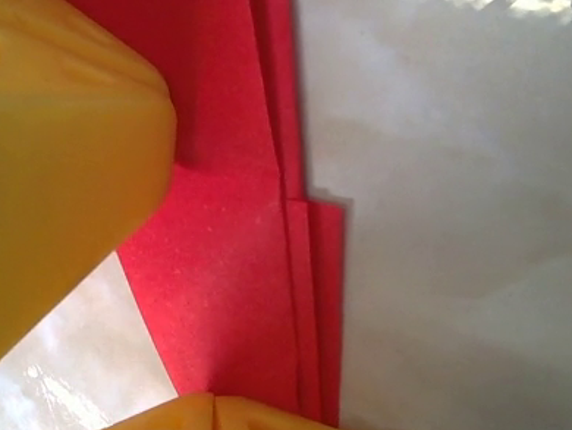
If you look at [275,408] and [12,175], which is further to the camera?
[275,408]

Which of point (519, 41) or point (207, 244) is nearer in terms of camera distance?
point (519, 41)

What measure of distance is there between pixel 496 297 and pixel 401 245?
0.43 inches

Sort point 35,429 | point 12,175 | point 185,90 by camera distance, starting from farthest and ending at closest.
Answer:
point 35,429
point 185,90
point 12,175

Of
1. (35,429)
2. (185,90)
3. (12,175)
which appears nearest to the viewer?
(12,175)

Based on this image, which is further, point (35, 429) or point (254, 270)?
point (35, 429)

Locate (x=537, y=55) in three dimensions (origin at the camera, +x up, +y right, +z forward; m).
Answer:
(0.014, 0.022, 0.053)

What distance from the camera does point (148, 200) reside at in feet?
0.23

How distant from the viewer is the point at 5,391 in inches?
5.39

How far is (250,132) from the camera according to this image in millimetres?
70

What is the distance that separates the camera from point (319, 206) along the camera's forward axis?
6.9 cm

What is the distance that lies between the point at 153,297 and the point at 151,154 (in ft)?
0.10

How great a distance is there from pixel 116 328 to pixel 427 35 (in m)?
0.07

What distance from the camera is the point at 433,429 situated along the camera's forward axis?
0.231ft

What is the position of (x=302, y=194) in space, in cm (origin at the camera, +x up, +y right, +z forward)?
(0.3, 0.2, 7.0)

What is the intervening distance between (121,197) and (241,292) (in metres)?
0.02

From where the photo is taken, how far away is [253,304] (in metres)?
0.08

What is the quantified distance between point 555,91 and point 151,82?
4.4 centimetres

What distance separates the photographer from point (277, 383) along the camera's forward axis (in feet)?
0.27

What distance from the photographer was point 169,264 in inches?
3.40

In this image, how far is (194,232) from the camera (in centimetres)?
8.1

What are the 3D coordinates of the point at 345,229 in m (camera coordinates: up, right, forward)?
(-0.002, 0.007, 0.069)

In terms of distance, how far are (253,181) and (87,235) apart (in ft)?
0.07
